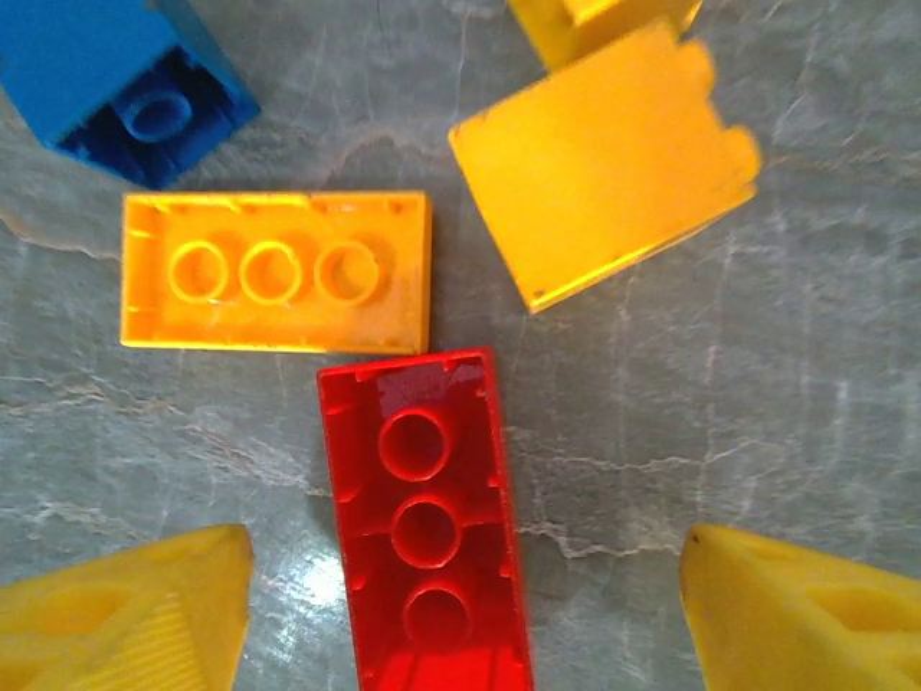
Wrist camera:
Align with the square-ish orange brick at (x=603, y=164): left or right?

The square-ish orange brick at (x=603, y=164)? right.

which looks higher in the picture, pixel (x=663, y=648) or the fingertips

In the picture, the fingertips appear higher than pixel (x=663, y=648).

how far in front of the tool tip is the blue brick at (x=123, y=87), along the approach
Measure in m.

Something like 0.039 metres.

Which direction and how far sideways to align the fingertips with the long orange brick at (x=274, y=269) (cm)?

Roughly 4.1 centimetres to the left for the long orange brick at (x=274, y=269).

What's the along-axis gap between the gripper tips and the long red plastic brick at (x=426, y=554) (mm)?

About 7 millimetres.

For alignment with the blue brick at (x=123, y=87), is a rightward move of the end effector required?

No

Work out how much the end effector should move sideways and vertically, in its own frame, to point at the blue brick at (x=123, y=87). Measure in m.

Aligning the claw with the blue brick at (x=123, y=87) in gripper coordinates takes 0.061 metres to the left and 0.070 metres up.

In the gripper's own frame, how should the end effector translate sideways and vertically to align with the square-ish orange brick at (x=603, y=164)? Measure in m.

Aligning the claw with the square-ish orange brick at (x=603, y=164) in the gripper's own frame takes 0.021 metres to the right and 0.059 metres up.

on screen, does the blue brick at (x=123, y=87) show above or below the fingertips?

The blue brick at (x=123, y=87) appears above the fingertips in the picture.

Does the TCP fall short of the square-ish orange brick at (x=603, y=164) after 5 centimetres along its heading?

No

